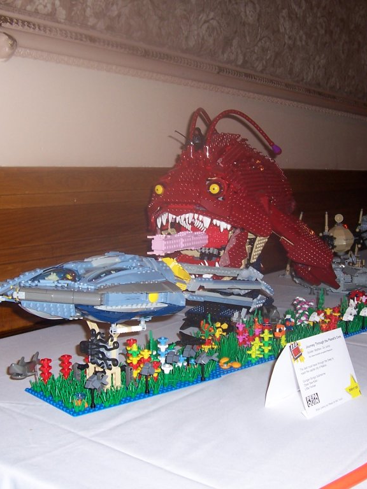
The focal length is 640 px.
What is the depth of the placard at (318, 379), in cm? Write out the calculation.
Edge pixels: (264, 405), (357, 377)
Actual span: about 13.0 cm
Apparent span = sqrt((357 - 264)^2 + (405 - 377)^2) = 97 px
Distance = focal length * actual span / apparent span = 640 * 13.0 / 97 = 85.8 cm
